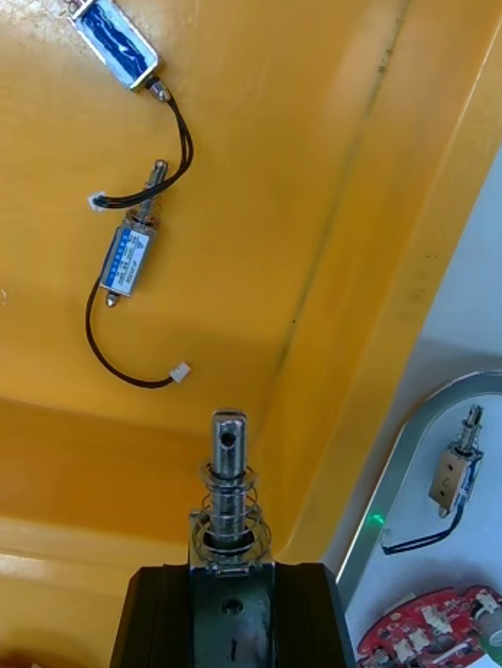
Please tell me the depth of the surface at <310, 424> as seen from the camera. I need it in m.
0.214 m
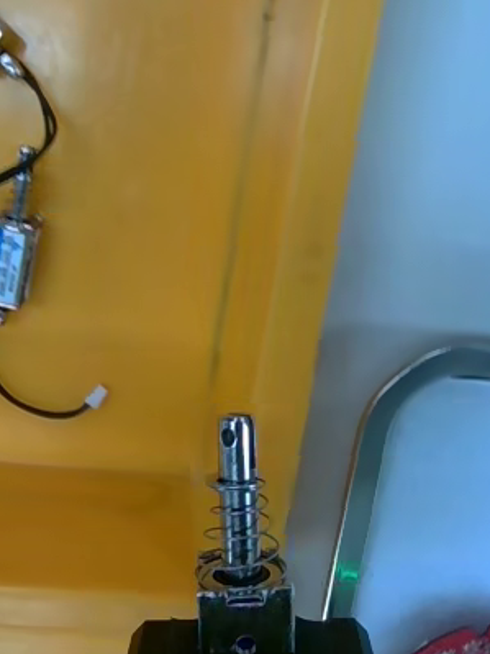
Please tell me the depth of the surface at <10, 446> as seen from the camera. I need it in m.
0.248 m
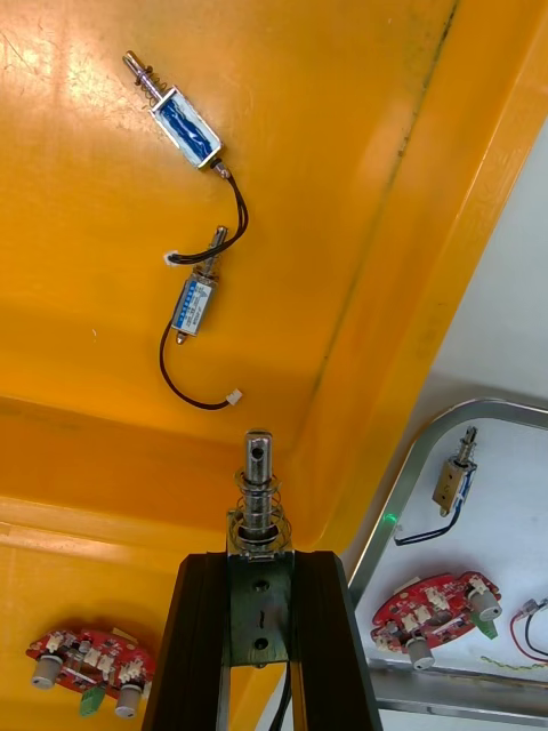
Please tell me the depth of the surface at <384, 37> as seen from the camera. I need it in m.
0.187 m
